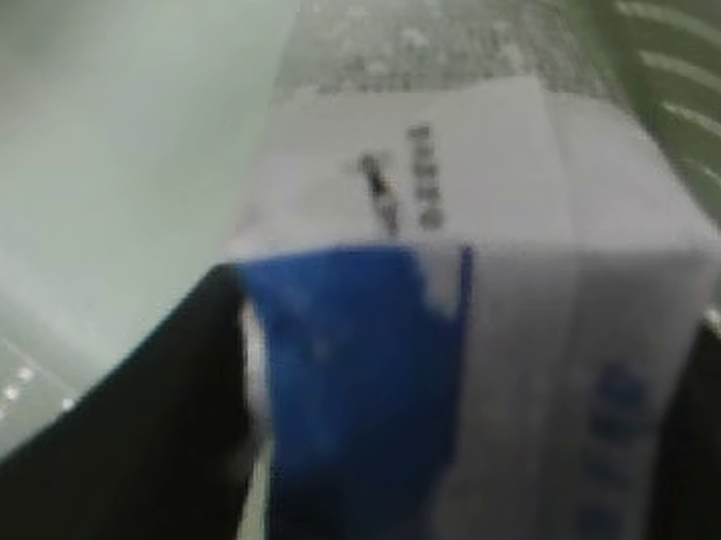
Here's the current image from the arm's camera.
### How should I move — left/right, up/down — so the gripper aims at the carton located at (450,295)? Answer in a sentence.
The in-plane displacement between the gripper axis and the carton located at (450,295) amounts to 0.00 m to the right and 0.03 m up.

